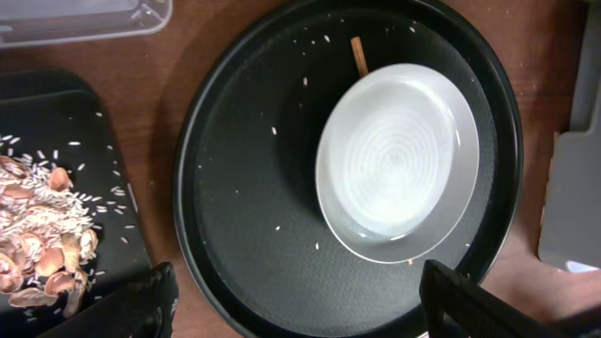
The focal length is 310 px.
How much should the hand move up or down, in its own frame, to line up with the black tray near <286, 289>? It's 6.5 in down in the gripper's frame.
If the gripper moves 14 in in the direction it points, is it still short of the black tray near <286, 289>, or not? No
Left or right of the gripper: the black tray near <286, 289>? It's left for the black tray near <286, 289>.
